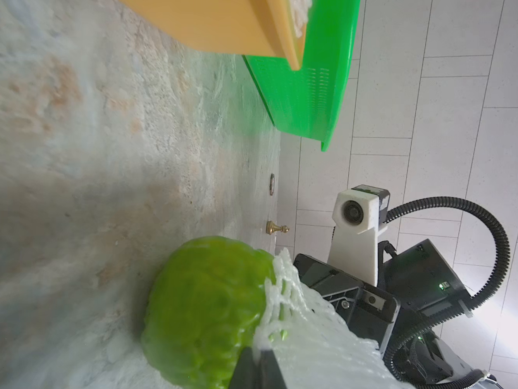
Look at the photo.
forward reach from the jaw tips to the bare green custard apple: 0.019 m
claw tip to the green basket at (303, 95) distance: 0.252 m
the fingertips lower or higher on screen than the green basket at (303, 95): lower
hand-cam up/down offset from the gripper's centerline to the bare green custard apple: up: 0.007 m
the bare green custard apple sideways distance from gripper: left: 0.021 m
